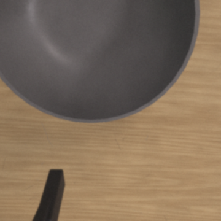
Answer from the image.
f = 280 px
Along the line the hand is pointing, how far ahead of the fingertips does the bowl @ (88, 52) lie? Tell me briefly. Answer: The approach-axis offset between the TCP and the bowl @ (88, 52) is 11.7 centimetres.
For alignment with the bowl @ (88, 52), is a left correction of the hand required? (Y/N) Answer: Y.
